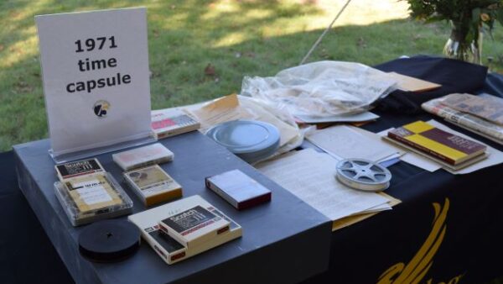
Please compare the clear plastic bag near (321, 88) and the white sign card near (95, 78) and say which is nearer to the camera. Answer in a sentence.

The clear plastic bag near (321, 88) and the white sign card near (95, 78) differ in depth, and the closer of them is the white sign card.

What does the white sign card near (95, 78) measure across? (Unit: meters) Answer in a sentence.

To fit around the white sign card near (95, 78), the fingers should spread 0.193 m.

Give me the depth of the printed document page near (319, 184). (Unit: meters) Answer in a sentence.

The printed document page near (319, 184) sits 1.598 m from the camera.

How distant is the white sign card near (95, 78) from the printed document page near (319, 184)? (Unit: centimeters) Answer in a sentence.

The real-world distance between the printed document page near (319, 184) and the white sign card near (95, 78) is approximately 48.4 cm.

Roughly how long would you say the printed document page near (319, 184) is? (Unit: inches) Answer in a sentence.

The maximum extent of the printed document page near (319, 184) is roughly 10.8 in.

